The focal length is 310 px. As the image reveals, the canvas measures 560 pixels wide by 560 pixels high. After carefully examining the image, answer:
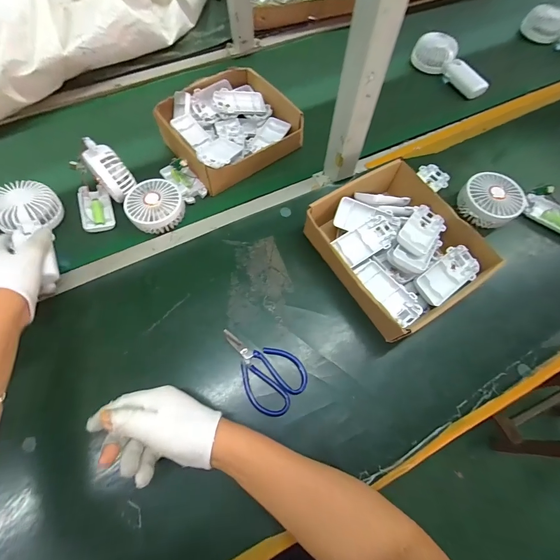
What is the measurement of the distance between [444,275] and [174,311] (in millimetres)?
385

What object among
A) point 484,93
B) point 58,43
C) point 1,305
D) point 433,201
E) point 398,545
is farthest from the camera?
point 484,93

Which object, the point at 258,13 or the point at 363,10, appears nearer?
the point at 363,10

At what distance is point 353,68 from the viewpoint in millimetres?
362

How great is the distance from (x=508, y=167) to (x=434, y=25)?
0.470 m

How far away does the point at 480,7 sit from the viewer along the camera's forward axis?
2.450 ft

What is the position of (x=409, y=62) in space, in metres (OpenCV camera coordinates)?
(0.293, -0.496, 0.689)

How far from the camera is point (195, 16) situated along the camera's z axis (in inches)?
28.82

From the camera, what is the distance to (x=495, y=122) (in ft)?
1.925

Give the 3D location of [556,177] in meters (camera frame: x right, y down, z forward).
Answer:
(0.449, -0.167, 0.502)

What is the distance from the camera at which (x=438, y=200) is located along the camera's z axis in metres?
0.455

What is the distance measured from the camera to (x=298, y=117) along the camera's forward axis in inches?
20.62

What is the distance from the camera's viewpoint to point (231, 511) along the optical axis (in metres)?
0.370

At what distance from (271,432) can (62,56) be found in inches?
29.86

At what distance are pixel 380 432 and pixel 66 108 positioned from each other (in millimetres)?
839

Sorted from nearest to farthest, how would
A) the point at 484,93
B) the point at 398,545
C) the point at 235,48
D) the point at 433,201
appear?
the point at 398,545 → the point at 433,201 → the point at 484,93 → the point at 235,48

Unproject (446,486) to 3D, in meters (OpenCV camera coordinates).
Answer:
(0.519, 0.646, 0.980)

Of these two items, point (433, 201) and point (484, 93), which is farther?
point (484, 93)

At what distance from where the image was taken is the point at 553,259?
1.574 ft

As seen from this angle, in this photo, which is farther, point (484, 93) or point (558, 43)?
point (558, 43)

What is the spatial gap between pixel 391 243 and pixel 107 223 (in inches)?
17.58

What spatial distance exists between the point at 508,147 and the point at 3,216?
83.8 cm

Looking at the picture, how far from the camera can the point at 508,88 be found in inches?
24.78
